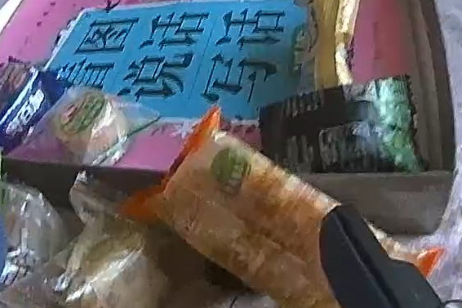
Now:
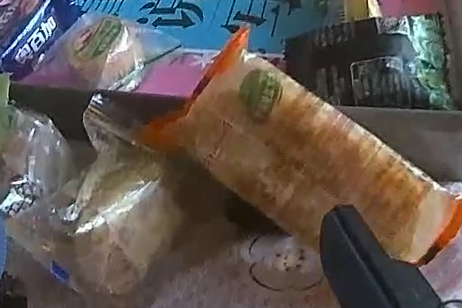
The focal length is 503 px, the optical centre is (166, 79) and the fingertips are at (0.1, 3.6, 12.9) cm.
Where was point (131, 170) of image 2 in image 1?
[115, 240]
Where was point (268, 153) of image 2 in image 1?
[239, 224]
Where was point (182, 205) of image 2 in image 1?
[164, 271]
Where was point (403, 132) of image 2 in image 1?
[370, 195]
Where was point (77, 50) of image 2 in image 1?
[64, 124]
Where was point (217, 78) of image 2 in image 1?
[191, 155]
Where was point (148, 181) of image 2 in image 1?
[131, 251]
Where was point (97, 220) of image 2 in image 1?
[85, 288]
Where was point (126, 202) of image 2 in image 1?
[112, 271]
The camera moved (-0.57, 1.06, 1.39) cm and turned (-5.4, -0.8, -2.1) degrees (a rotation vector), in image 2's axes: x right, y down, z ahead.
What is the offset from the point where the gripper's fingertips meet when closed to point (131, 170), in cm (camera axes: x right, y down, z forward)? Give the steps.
Match in image 1: (115, 240)
Lens distortion: too large to triangulate
Depth by eye: about 16.3 cm
Right of the camera = (x - centre x) * depth / focal length = (131 - 166) * 16.3 / 503 = -1.1 cm
Down from the camera = (y - centre y) * depth / focal length = (170 - 79) * 16.3 / 503 = 2.9 cm
From the fingertips = (right, down, depth) - fingertips = (-1.1, 2.9, 16.3) - (0.1, 3.6, 12.9) = (-1.2, -0.7, 3.4) cm
Between the fingers? no
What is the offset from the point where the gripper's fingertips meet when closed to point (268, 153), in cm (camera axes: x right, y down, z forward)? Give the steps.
Match in image 1: (239, 224)
Lens distortion: small
Without the rotation = (239, 224) rotated by (5.4, 0.8, 2.1) degrees = (240, 177)
Shift in x = 240 - 268 = -28 px
Pixels from centre = 240 - 166 = 74 px
Depth = (focal length * move right - pixels from centre * move ahead) / shift = (503 * (-0.57) - 74 * 1.39) / (-28) = (-286.71 - 102.86) / (-28) = -389.57 / (-28) = 13.9 cm
Right of the camera = (x - centre x) * depth / focal length = (268 - 166) * 13.9 / 503 = 2.8 cm
Down from the camera = (y - centre y) * depth / focal length = (153 - 79) * 13.9 / 503 = 2.0 cm
From the fingertips = (right, down, depth) - fingertips = (2.8, 2.0, 13.9) - (0.1, 3.6, 12.9) = (2.7, -1.6, 1.0) cm
Between the fingers? maybe
